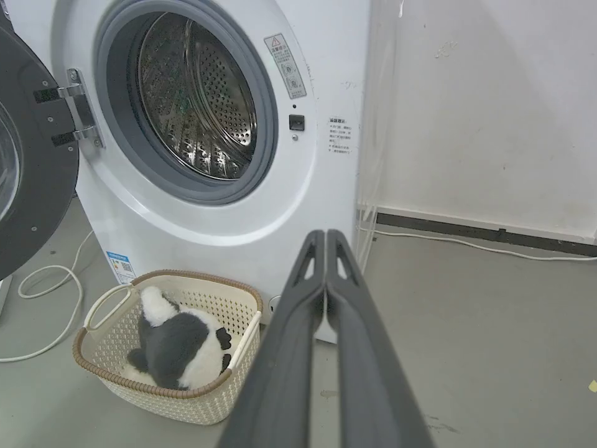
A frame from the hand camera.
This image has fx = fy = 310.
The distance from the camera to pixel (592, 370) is 578 mm.
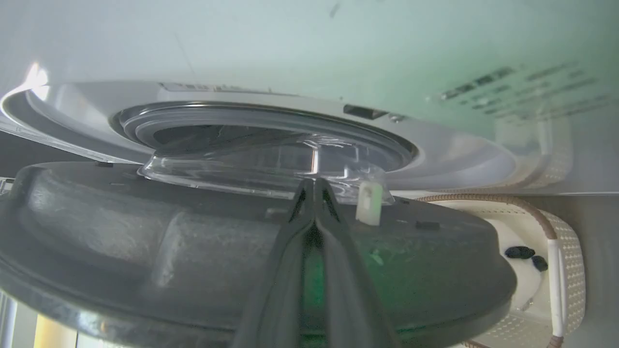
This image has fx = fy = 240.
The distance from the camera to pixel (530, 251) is 350 mm.
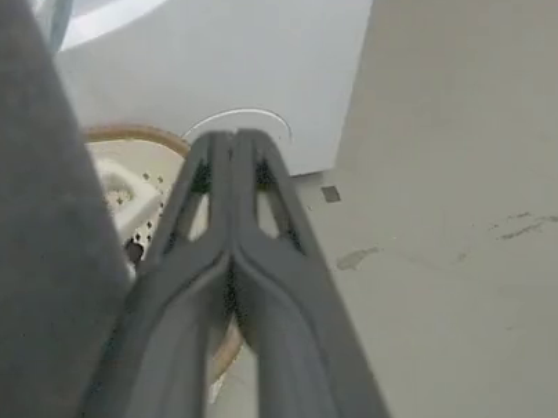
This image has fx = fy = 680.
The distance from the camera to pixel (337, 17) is 522 mm.
